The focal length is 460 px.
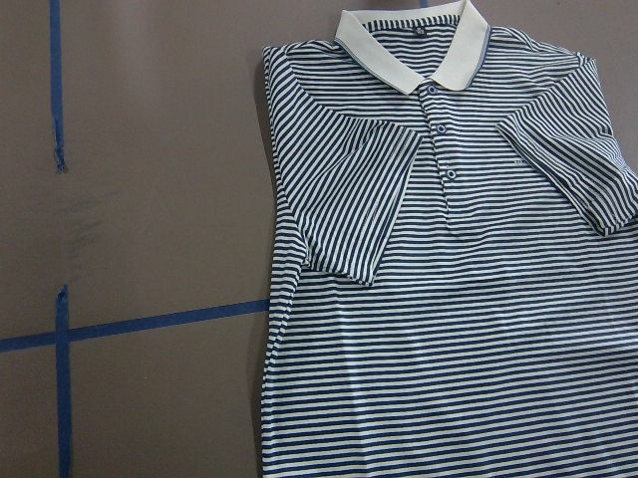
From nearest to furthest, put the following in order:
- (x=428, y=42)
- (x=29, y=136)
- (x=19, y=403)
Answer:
(x=19, y=403)
(x=29, y=136)
(x=428, y=42)

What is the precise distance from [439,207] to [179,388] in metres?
0.29

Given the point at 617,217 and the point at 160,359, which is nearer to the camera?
the point at 160,359

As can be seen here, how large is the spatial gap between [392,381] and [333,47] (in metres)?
0.34

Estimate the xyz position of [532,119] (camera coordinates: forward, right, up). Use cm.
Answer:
(51.3, 23.6, 13.6)

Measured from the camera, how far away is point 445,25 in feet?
1.74

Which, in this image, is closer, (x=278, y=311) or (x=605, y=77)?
(x=278, y=311)

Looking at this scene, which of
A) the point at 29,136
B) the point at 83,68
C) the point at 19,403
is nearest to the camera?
the point at 19,403

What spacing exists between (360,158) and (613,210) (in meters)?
0.27

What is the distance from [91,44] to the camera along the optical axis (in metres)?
0.46

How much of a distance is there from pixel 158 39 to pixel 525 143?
400mm

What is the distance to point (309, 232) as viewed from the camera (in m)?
0.42

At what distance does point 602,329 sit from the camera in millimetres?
439

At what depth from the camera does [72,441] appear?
347 mm

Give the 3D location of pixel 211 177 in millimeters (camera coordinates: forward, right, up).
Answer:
(432, -100, 60)

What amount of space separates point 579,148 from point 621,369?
0.23 m

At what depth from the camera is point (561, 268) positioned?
1.491 ft

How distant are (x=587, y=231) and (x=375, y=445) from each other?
0.30 m

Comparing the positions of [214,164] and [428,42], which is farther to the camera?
[428,42]

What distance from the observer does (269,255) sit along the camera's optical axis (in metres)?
0.42

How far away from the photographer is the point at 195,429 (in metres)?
0.36

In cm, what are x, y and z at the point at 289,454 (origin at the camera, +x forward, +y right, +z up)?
(36.8, -2.4, -16.9)

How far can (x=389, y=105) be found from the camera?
491 millimetres
